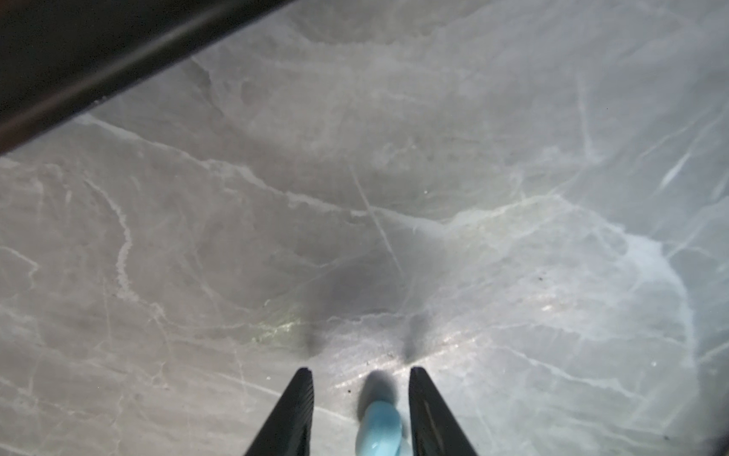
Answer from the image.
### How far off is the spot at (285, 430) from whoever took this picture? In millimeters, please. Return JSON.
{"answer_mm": 69}

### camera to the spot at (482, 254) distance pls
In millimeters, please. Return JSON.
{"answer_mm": 96}

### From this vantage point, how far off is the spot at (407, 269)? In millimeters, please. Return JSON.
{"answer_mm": 98}

